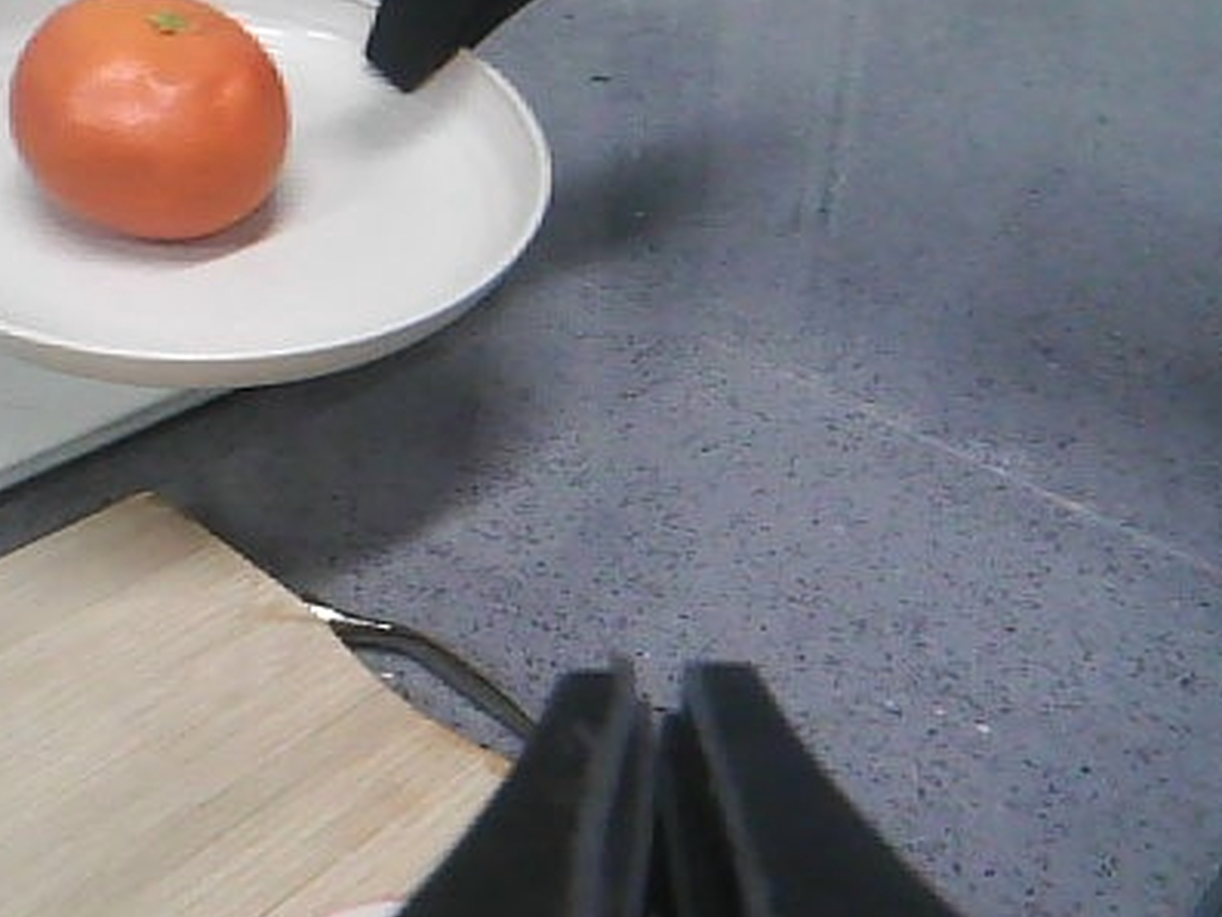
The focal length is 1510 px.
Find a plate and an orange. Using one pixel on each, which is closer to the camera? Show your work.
Plate: at (410, 198), depth ≈ 47.2 cm
Orange: at (149, 106), depth ≈ 39.8 cm
Comparison: 39.8 < 47.2
Closer to the camera: orange
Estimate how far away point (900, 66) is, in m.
0.811
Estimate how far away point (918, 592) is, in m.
0.449
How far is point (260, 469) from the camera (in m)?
0.483
